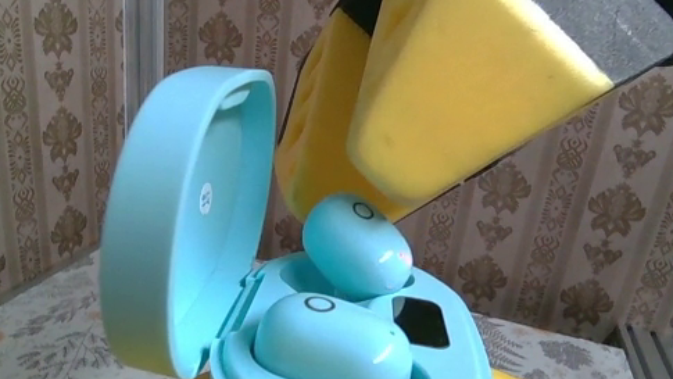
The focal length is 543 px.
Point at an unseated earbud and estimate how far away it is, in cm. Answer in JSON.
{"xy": [358, 245], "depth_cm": 9.0}
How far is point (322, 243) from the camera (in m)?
0.092
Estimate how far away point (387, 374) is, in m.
0.064
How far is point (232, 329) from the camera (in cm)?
7.7
